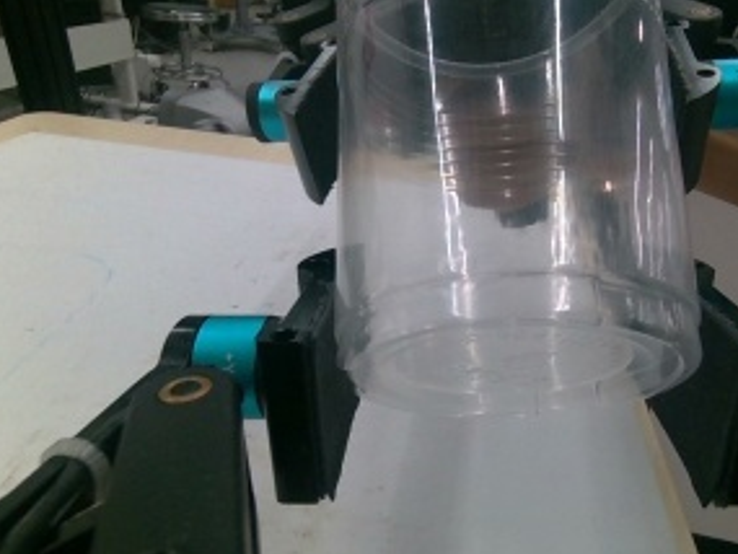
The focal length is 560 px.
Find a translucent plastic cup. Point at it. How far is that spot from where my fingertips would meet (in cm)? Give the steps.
Where the fingertips would meet: at (496, 322), depth ≈ 11.4 cm
Translucent plastic cup: at (519, 309), depth ≈ 7.5 cm
Forward = object depth − fingertip depth = 7.5 − 11.4 = -3.9 cm
Right of the fingertips ≈ 0.0 cm
Down from the fingertips ≈ -0.4 cm
Total distance = √(forward² + right² + down²) = √((-3.9)² + 0.0² + (-0.4)²) = 3.9 cm
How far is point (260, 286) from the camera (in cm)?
34.8
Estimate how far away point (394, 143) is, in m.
0.082
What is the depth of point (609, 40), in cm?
8.1
